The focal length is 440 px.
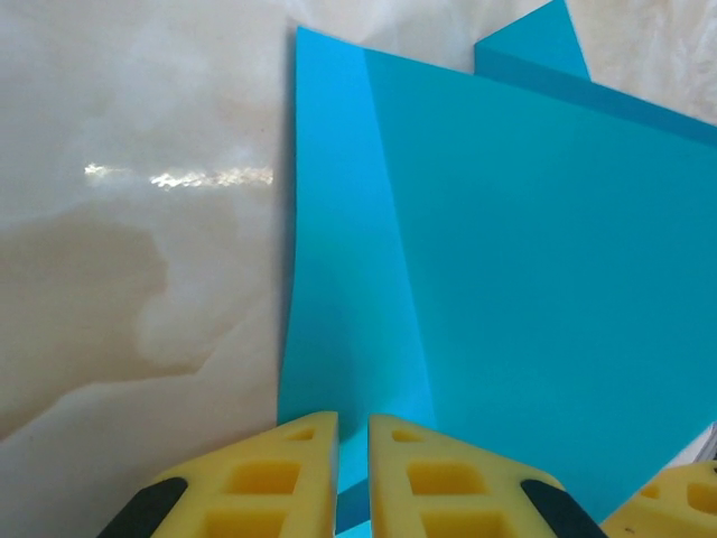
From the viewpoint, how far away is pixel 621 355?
80 millimetres

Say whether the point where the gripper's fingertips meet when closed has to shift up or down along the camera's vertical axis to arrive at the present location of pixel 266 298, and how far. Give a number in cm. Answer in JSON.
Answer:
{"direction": "up", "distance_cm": 3.0}

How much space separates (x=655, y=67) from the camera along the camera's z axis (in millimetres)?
169

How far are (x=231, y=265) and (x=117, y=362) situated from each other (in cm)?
2.2

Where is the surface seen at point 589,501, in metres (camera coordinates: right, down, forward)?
(0.051, 0.049, 0.093)

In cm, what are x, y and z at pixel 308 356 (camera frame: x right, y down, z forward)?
(-0.8, 1.6, 8.4)

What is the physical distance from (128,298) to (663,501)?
0.427 feet

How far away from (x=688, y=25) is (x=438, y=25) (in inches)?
6.27

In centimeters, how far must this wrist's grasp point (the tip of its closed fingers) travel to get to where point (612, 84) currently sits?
14.3

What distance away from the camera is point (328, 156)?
0.078m

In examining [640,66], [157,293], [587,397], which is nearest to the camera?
[157,293]

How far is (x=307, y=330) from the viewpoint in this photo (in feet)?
0.272

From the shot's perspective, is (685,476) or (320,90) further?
(685,476)

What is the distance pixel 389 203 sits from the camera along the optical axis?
0.087 meters

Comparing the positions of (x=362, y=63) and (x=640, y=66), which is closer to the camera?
(x=362, y=63)

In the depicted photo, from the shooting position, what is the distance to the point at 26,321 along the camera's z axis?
0.056 m

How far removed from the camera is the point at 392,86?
80 mm

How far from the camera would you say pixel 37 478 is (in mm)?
61

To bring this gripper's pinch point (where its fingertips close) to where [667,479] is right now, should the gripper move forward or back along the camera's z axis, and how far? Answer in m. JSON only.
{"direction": "forward", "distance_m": 0.021}

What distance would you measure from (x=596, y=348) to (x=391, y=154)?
0.052m

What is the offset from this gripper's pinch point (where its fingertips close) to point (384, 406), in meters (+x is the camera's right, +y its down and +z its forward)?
(0.006, -0.005, 0.002)

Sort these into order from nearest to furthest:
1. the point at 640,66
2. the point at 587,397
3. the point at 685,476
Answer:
1. the point at 587,397
2. the point at 685,476
3. the point at 640,66

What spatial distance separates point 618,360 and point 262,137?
7.5 cm

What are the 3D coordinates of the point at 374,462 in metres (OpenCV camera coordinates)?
(0.004, 0.032, 0.073)

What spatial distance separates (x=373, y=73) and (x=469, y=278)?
4.3 centimetres

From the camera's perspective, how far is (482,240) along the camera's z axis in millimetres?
83

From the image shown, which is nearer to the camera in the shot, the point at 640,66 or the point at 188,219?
the point at 188,219
